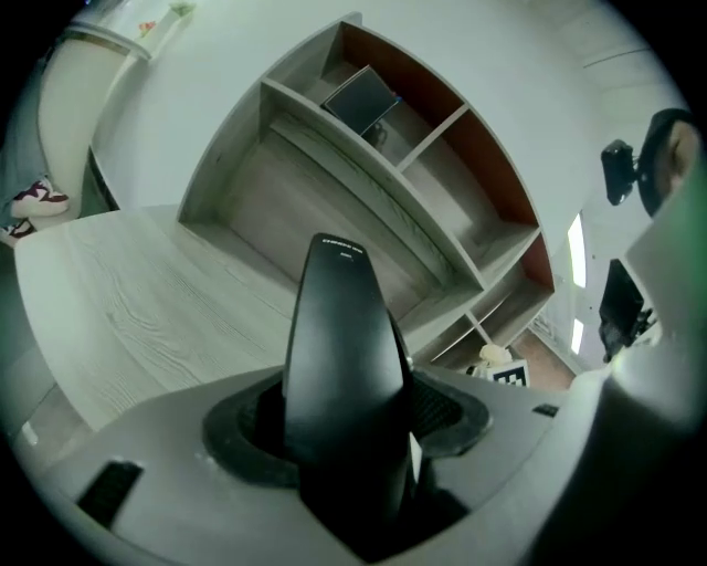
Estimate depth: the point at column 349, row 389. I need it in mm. 82 millimeters
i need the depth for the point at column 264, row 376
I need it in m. 0.086 meters
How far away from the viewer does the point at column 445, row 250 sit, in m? 0.350 meters
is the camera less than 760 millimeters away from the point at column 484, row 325 yes
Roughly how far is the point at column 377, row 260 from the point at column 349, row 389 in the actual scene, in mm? 373 millimeters
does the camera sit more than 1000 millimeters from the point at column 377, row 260 no
